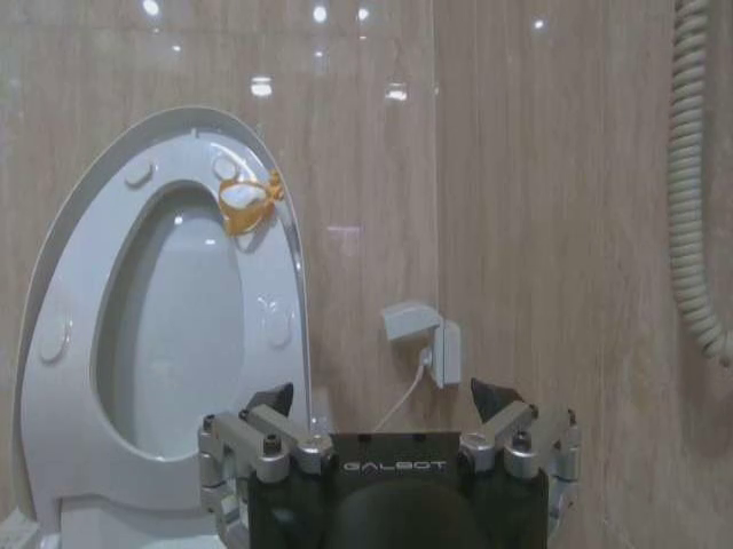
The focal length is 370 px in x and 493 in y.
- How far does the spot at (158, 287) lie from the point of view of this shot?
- Approximately 56.7 cm
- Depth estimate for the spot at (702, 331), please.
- Approximately 25.4 cm
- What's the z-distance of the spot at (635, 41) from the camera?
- Approximately 31.1 cm
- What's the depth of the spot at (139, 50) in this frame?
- Approximately 81.6 cm
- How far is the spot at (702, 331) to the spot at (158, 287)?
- Approximately 63.8 cm
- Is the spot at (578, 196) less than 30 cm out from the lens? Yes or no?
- No
